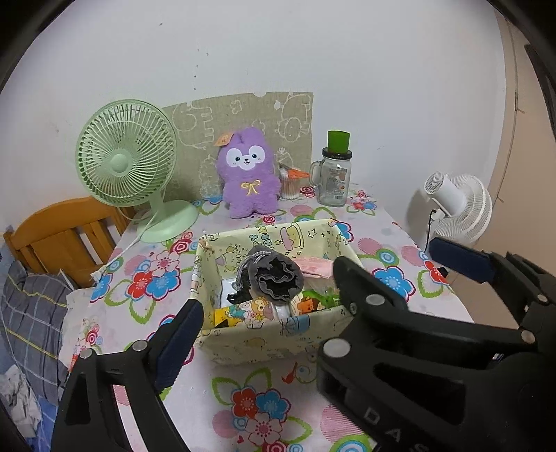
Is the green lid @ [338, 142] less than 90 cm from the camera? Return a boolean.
True

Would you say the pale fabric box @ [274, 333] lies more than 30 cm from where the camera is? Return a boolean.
False

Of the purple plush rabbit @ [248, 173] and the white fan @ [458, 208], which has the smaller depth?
Pretty sure it's the purple plush rabbit.

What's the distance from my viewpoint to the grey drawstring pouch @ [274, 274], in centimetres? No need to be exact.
The grey drawstring pouch @ [274, 274] sits about 24 cm away.

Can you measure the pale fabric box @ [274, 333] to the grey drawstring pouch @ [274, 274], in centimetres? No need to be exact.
Looks like 7 cm.

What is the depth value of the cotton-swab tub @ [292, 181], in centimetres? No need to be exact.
Somewhere near 53 cm.

